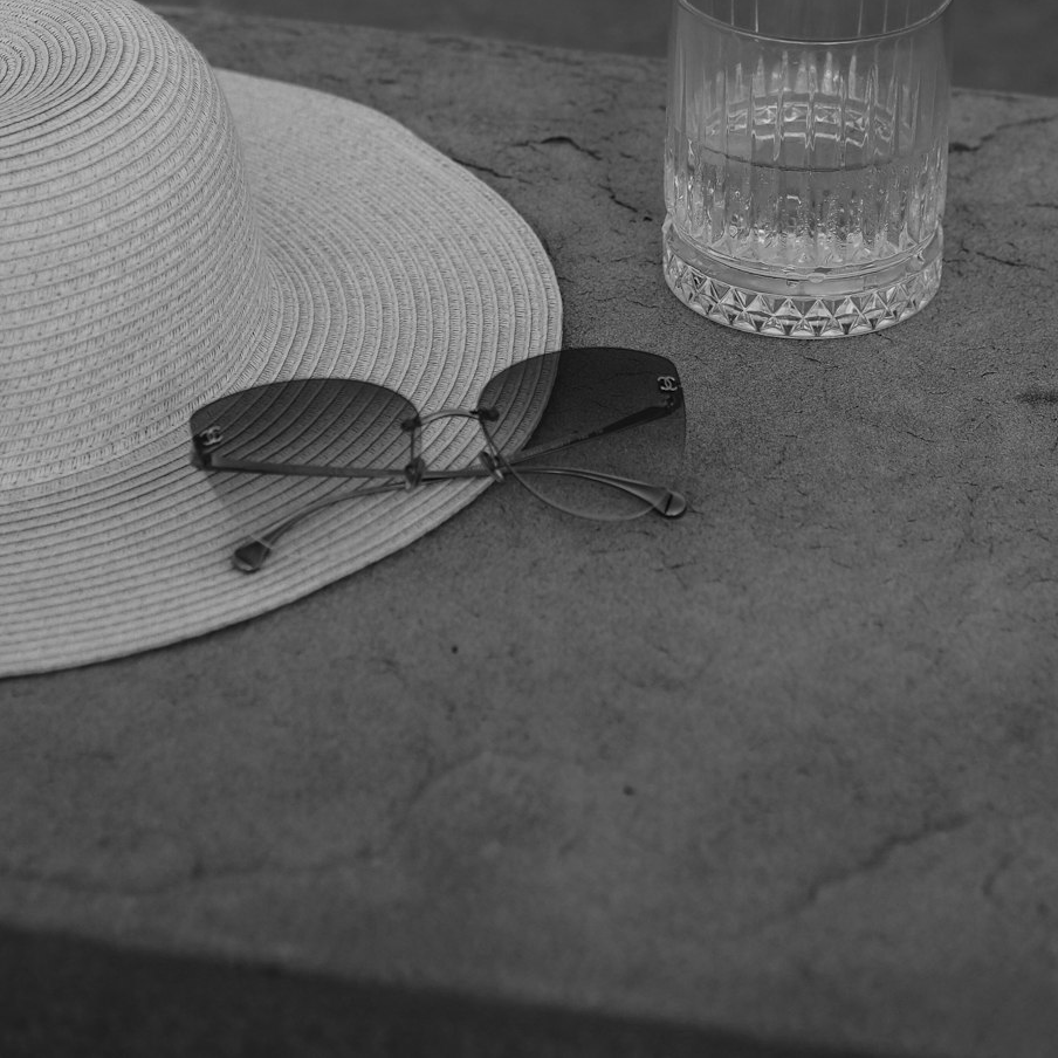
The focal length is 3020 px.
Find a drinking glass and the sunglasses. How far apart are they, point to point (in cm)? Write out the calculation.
Drinking glass: pixel (808, 131), depth ≈ 91.7 cm
Sunglasses: pixel (385, 435), depth ≈ 84.7 cm
Gap across the image ≈ 15.1 cm
Depth gap = 91.7 - 84.7 = 7.0 cm
Distance = √(gap across the image² + depth gap²) = √(15.1² + 7.0²) = 16.6 cm
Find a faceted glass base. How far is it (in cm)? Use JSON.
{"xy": [801, 293], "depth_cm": 90.7}
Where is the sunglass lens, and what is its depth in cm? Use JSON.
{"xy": [306, 428], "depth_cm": 84.4}
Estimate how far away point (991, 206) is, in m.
0.989
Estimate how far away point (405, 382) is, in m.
0.873
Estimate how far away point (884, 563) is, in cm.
82.6
